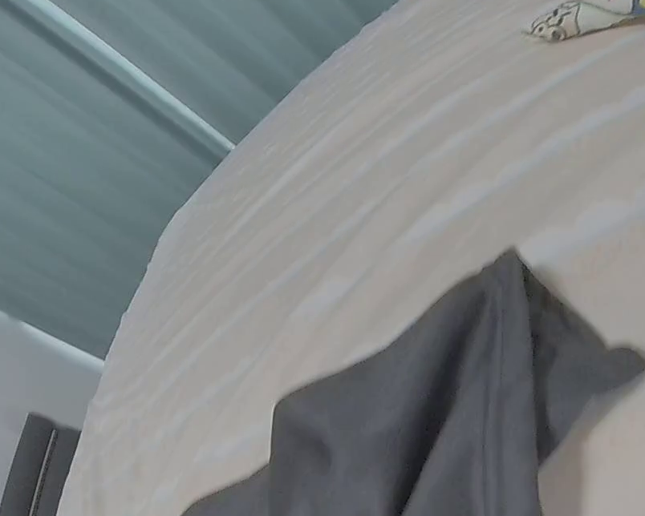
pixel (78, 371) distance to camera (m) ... 2.3
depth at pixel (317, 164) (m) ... 0.5
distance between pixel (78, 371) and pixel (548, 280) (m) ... 2.7
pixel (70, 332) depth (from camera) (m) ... 2.3
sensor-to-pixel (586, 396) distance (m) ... 0.1
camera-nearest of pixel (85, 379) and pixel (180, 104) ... pixel (180, 104)
